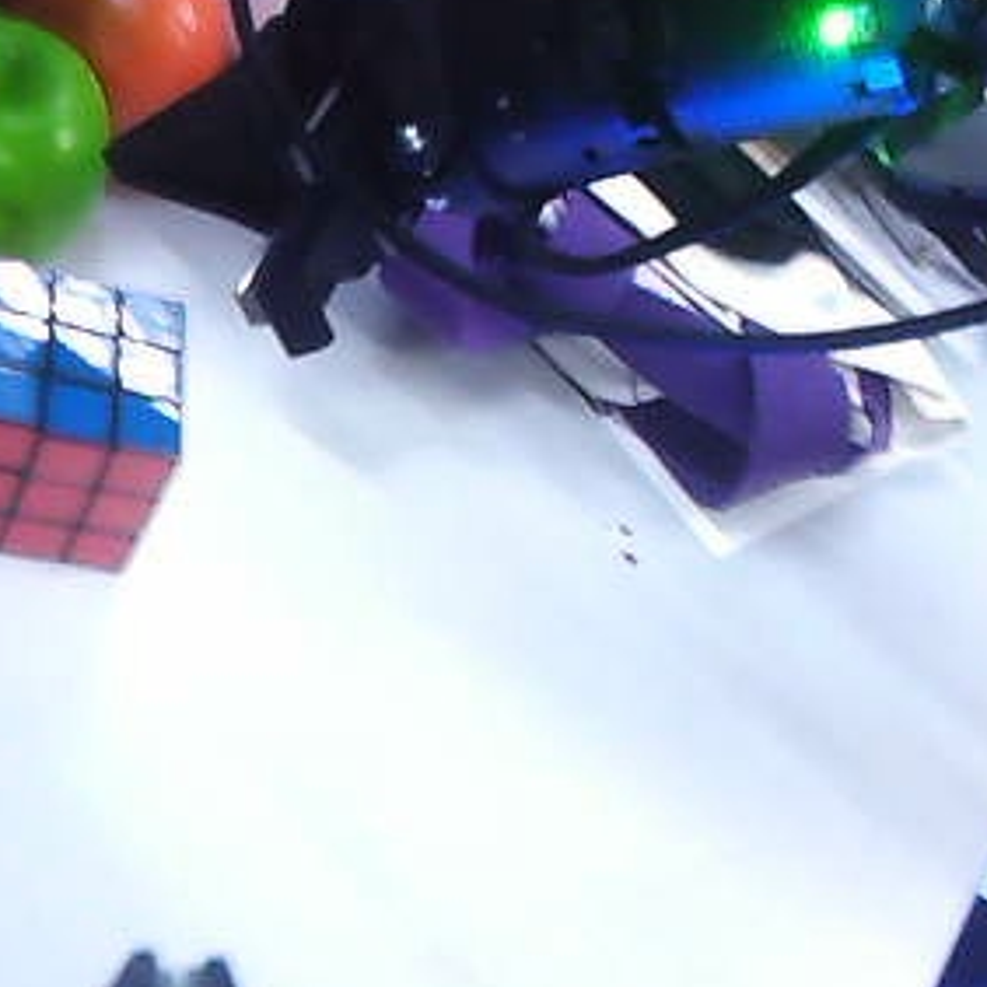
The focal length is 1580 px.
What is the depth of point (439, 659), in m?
0.479
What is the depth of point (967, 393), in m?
0.679
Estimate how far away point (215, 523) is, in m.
0.479
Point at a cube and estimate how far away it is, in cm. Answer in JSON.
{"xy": [71, 442], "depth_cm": 40.5}
